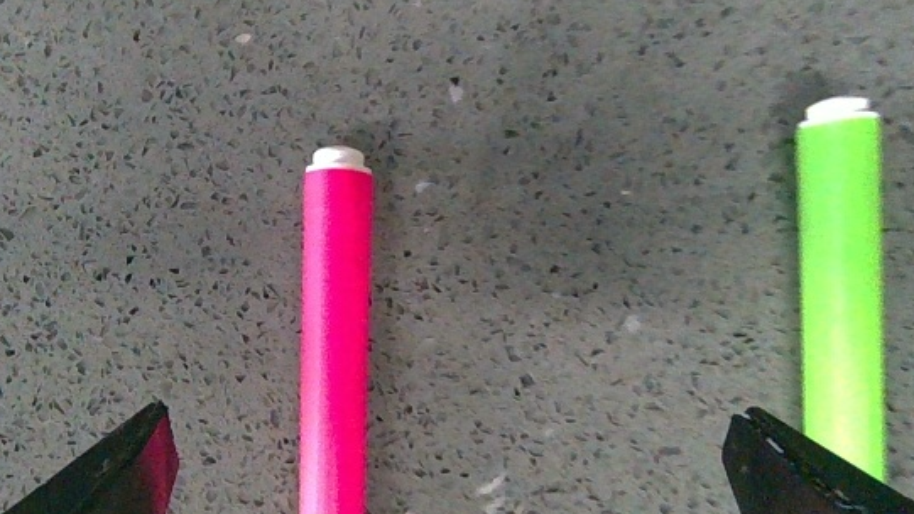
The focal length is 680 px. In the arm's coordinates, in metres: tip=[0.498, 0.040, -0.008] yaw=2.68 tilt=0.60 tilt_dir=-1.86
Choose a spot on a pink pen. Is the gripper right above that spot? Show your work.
Pink pen: pixel (338, 186)
Where the gripper would land: (444, 386)
Gap right in the image ≈ -0.023 m
Gap up in the image ≈ 0.044 m
Image right, in the arm's axes = (cos(yaw), sin(yaw)) = (cos(2.68), sin(2.68)) = (-0.895, 0.445)
Image up, in the arm's axes = (-sin(yaw), cos(yaw)) = (-0.445, -0.895)
Move = gap right × image right + gap up × image up = -0.023 × (-0.895, 0.445) + 0.044 × (-0.445, -0.895) = (0.001, -0.050) m
Target = tip + move = (0.498, 0.040) + (0.001, -0.050) = (0.499, -0.010) m
Distance to move = √(0.001² + (-0.050)²) = 0.050 m
Lined up (within 0.02 m)? 0.050 ≥ 0.02, so no
